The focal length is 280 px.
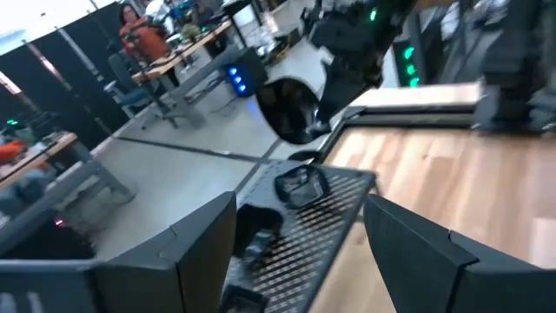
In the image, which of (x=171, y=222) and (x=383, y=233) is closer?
(x=383, y=233)

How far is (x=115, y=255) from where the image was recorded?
2310 mm

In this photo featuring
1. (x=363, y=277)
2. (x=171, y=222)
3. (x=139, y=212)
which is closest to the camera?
(x=363, y=277)

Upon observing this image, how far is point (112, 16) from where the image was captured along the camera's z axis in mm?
4149

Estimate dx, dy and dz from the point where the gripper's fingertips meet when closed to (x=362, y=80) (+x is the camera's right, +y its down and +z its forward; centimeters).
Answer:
(8.5, -10.9, 21.2)

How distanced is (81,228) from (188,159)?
1.195 meters

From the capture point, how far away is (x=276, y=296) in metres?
0.347

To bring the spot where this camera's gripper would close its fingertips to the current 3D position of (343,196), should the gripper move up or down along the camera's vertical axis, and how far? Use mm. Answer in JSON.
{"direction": "down", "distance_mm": 39}

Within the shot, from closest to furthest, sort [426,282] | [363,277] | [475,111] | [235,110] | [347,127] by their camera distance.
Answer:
[426,282]
[363,277]
[475,111]
[347,127]
[235,110]

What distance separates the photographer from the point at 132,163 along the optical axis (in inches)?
145.47

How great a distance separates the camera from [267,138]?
2.747 meters

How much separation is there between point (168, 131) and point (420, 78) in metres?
3.448

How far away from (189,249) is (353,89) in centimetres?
31.0

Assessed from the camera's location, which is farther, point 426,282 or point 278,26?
point 278,26

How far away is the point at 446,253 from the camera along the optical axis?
2.52 inches

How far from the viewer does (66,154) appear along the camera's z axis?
2.711 m

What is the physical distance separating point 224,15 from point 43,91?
2.775 m

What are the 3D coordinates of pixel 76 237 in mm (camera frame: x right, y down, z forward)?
(-1674, 650, 2292)

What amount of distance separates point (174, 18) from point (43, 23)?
6.248ft

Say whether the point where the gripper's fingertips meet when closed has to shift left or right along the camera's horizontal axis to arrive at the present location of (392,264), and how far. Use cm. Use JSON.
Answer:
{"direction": "right", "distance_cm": 2.4}

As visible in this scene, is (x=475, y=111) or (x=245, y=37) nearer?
(x=475, y=111)

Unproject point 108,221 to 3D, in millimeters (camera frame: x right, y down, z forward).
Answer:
(-1707, 620, 2770)

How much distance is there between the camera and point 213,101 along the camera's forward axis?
13.691ft

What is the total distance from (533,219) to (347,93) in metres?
0.354

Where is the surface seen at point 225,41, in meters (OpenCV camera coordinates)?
(-0.793, -1.708, 4.075)

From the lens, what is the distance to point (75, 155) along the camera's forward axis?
274.9 centimetres

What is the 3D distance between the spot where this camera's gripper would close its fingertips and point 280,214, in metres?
0.298
